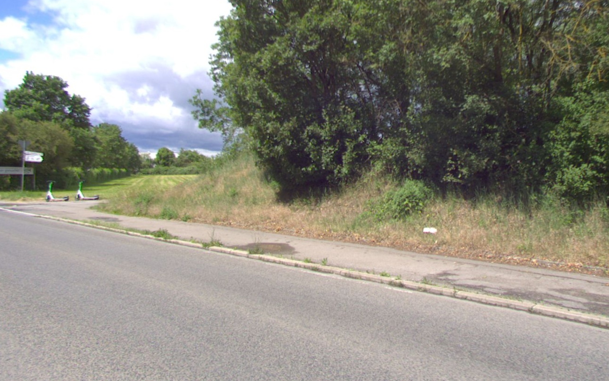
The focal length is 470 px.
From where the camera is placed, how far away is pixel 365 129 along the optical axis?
43.1ft

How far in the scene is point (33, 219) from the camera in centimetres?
1842

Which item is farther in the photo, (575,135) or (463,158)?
(463,158)

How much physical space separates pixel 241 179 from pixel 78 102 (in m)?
61.7

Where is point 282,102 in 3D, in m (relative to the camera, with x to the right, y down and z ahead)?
(-0.61, -2.41, 13.11)

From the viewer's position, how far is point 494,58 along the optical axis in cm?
1051

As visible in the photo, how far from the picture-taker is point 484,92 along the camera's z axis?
1084cm

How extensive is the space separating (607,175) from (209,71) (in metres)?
18.4

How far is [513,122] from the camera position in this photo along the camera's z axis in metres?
10.0

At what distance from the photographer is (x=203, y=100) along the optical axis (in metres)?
22.3

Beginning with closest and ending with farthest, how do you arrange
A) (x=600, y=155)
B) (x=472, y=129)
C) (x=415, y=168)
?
1. (x=600, y=155)
2. (x=472, y=129)
3. (x=415, y=168)

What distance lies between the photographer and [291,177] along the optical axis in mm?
13579

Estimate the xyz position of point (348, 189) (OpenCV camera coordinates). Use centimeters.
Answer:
(124, -3, 1295)

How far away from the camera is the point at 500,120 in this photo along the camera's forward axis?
33.9 ft

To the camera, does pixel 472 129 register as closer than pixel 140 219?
Yes

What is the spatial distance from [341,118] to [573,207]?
20.4 feet

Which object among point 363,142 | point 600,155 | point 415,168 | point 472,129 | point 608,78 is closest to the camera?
point 600,155

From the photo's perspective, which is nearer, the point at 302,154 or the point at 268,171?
the point at 302,154

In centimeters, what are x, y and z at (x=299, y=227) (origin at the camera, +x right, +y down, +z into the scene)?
(-10, 90, 1199)

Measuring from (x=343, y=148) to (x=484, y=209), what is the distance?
4.76 m

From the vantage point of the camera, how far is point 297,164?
13.6 meters

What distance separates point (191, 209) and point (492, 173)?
399 inches

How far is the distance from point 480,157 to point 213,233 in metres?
7.17
